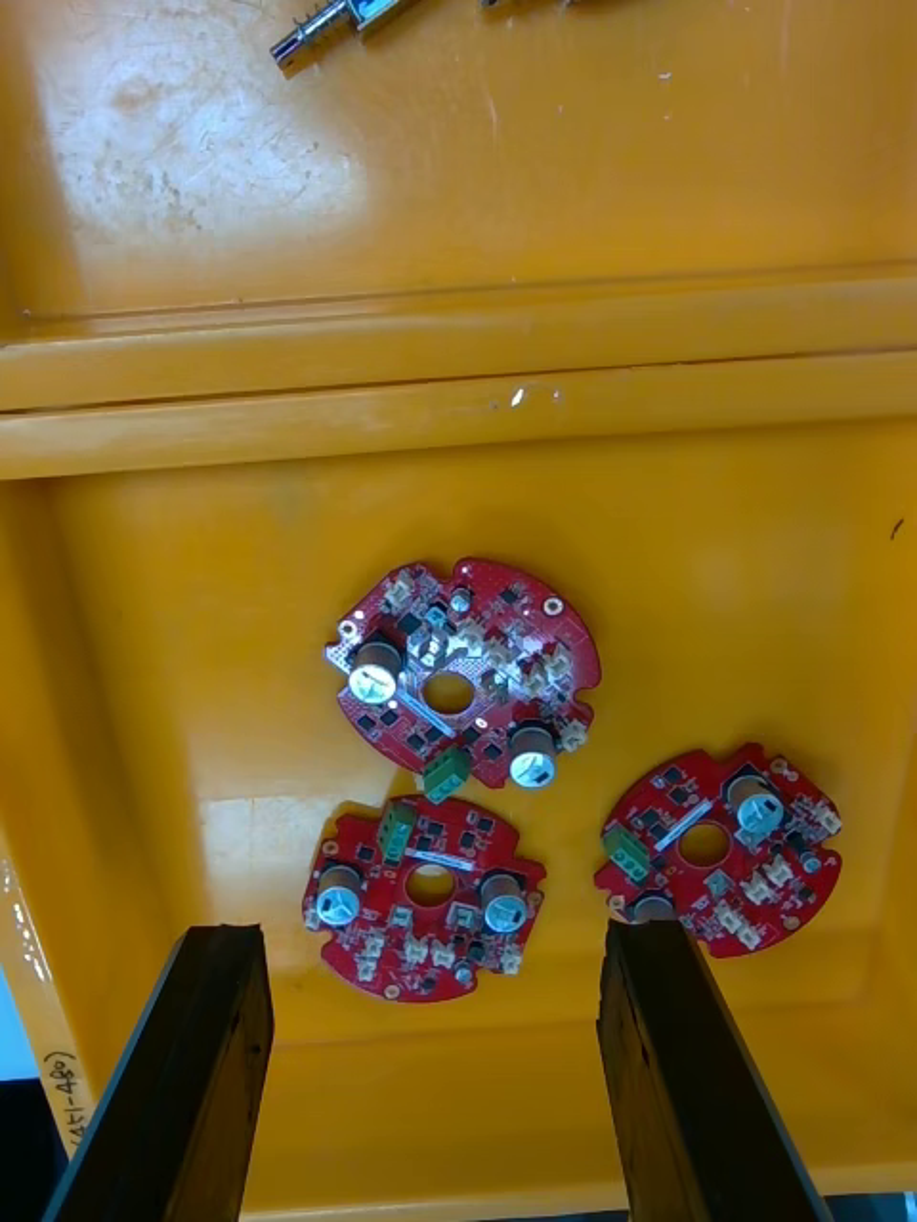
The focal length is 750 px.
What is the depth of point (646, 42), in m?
0.20
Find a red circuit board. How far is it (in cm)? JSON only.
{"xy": [772, 888], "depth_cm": 28.7}
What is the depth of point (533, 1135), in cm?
29.6
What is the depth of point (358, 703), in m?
0.27
